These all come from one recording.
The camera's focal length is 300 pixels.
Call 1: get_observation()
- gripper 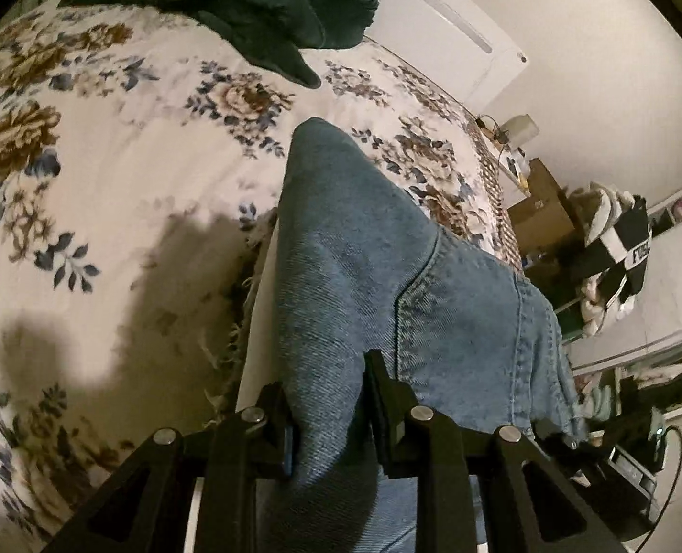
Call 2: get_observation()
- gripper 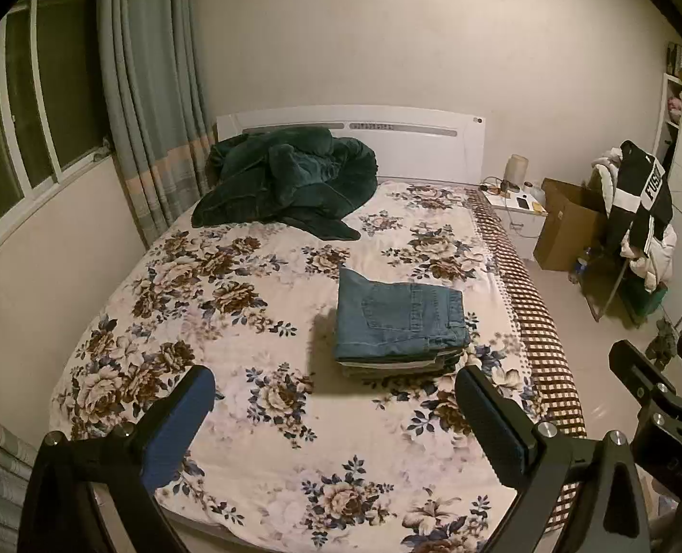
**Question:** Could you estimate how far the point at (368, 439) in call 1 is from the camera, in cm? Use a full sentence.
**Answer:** The camera is separated from the point at (368, 439) in call 1 by 8.9 cm.

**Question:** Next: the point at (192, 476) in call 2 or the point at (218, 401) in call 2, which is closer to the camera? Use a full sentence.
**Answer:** From the camera's viewpoint, the closer of the point at (192, 476) in call 2 and the point at (218, 401) in call 2 is the point at (192, 476) in call 2.

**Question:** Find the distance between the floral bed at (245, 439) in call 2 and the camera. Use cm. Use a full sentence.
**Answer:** From the lens, the floral bed at (245, 439) in call 2 is about 63.7 cm away.

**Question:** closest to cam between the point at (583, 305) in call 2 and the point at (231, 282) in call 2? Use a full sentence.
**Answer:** Comparing the point at (583, 305) in call 2 with the point at (231, 282) in call 2, the nearer to the camera is the point at (231, 282) in call 2.

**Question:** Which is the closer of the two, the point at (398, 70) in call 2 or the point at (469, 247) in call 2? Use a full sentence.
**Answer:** In the comparison between the point at (398, 70) in call 2 and the point at (469, 247) in call 2, the closer to the camera is the point at (469, 247) in call 2.

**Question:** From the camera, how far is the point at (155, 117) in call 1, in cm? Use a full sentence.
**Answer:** The image puts the point at (155, 117) in call 1 at a depth of 30.8 cm.

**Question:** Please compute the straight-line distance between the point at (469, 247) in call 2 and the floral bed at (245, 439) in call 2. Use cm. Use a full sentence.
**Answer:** The distance separating the point at (469, 247) in call 2 and the floral bed at (245, 439) in call 2 is roughly 116.4 cm.

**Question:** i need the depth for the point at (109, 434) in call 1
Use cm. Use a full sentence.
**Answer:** From where the picture was taken, the point at (109, 434) in call 1 is about 17.7 cm away.

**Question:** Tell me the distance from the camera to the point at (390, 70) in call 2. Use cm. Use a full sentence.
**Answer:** Measured from the camera, the point at (390, 70) in call 2 is 152.3 cm away.

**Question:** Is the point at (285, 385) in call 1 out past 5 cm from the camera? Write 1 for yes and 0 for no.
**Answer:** 1

